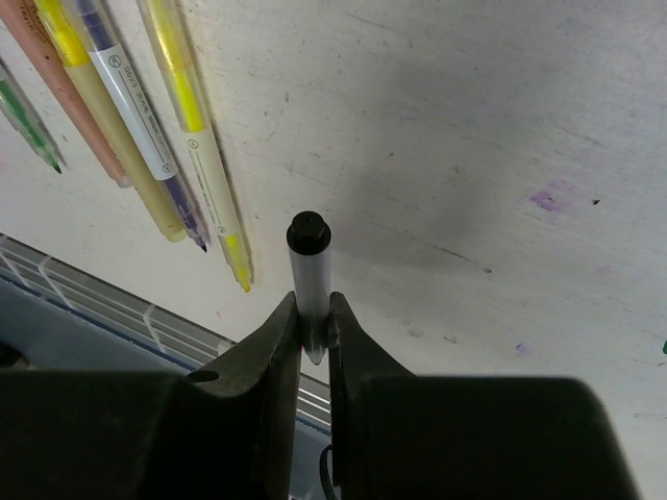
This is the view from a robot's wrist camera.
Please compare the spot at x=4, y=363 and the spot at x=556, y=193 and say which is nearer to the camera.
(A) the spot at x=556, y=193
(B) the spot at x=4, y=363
A
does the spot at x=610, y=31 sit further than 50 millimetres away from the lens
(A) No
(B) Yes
B
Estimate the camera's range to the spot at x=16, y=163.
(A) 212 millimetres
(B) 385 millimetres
A
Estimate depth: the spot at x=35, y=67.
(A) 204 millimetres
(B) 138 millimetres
B
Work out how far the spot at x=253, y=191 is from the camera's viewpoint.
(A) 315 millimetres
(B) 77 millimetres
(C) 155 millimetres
C
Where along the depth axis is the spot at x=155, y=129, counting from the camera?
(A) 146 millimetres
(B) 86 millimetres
A
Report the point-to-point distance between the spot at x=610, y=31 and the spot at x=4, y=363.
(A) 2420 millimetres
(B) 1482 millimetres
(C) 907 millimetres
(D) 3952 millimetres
C
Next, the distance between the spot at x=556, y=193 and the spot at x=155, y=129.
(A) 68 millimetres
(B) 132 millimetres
B
